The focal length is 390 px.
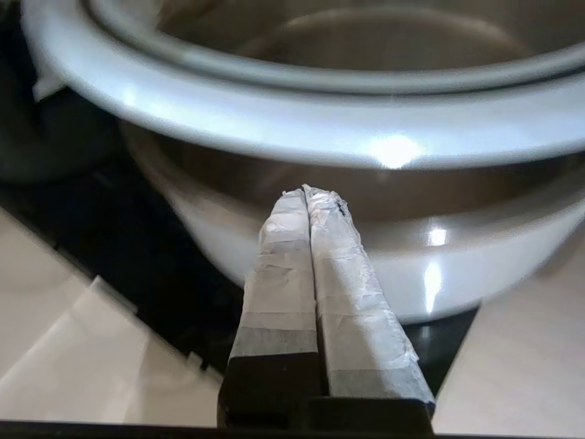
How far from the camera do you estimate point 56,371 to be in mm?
261

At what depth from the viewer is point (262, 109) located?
13.1cm

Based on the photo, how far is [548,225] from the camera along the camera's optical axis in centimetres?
17.4

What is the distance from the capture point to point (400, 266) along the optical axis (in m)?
0.180

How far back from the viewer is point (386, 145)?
122 millimetres

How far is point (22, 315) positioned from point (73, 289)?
4.3 cm

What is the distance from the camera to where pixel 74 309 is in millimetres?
286

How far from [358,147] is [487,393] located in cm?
18.2

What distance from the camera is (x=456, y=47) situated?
34.5 centimetres

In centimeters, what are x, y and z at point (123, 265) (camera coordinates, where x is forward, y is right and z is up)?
(30.2, -13.3, -3.6)

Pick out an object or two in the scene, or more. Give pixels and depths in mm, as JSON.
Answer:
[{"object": "pot", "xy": [492, 267], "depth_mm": 201}]

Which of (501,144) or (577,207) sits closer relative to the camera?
(501,144)

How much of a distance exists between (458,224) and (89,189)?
0.324 m

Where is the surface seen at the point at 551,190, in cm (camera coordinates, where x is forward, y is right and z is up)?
(16.6, 10.7, 1.2)

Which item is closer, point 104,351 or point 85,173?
point 104,351

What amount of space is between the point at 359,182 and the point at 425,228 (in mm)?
139

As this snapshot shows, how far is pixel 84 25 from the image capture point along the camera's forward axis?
16.2cm
